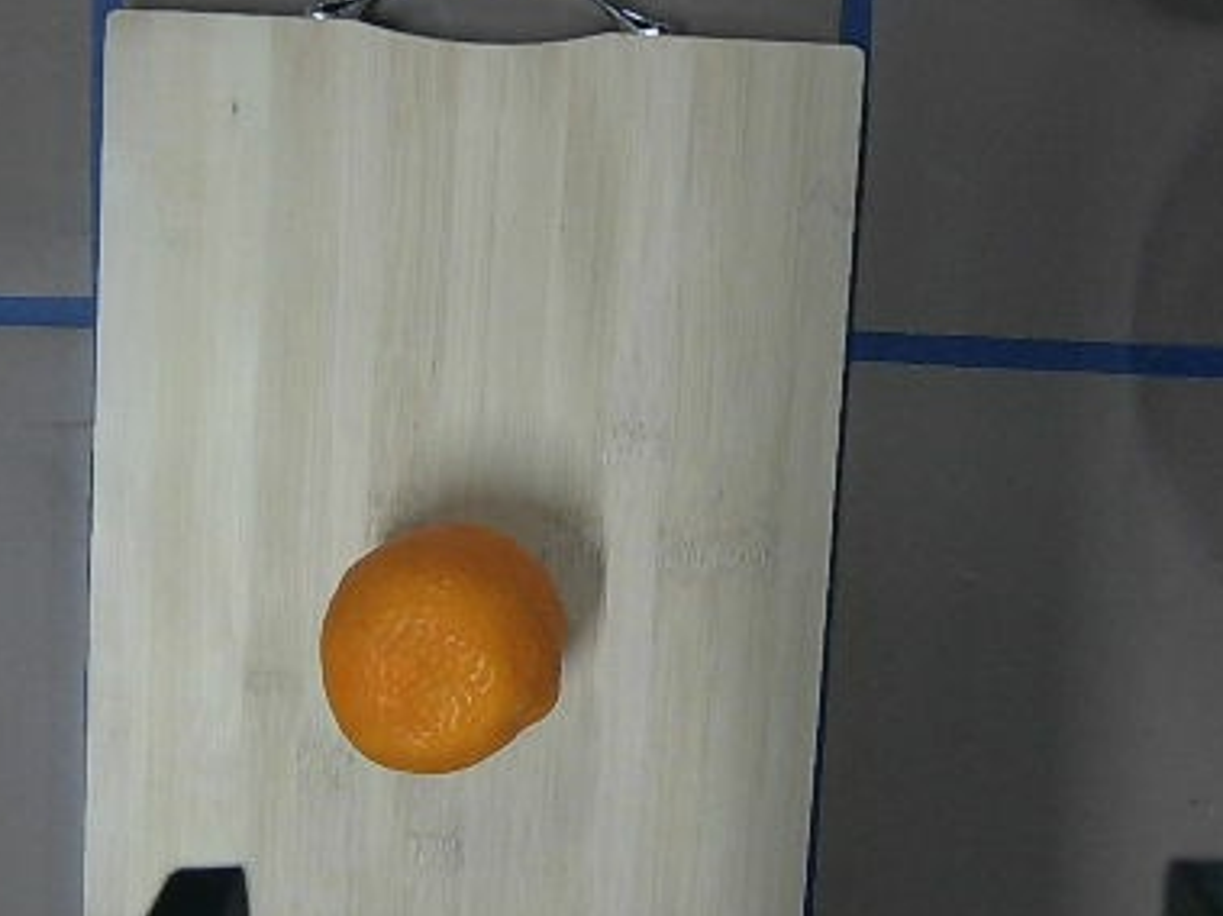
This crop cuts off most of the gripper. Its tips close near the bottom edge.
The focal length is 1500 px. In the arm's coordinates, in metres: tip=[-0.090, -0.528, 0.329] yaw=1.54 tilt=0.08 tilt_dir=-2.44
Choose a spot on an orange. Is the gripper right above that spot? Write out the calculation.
Orange: pixel (446, 643)
Spot straight below the gripper: (678, 490)
Gap right in the picture ≈ -0.066 m
Gap up in the picture ≈ -0.033 m
Picture right, in the arm's axes = (cos(yaw), sin(yaw)) = (cos(1.54), sin(1.54)) = (0.031, 1.000)
Picture up, in the arm's axes = (-sin(yaw), cos(yaw)) = (-1.000, 0.031)
Move = gap right × picture right + gap up × picture up = -0.066 × (0.031, 1.000) + (-0.033) × (-1.000, 0.031) = (0.031, -0.067) m
New position = tip + move = (-0.090, -0.528) + (0.031, -0.067) = (-0.059, -0.595) m
Distance to move = √(0.031² + (-0.067)²) = 0.074 m
Lined up (within 0.02 m)? 0.074 ≥ 0.02, so no
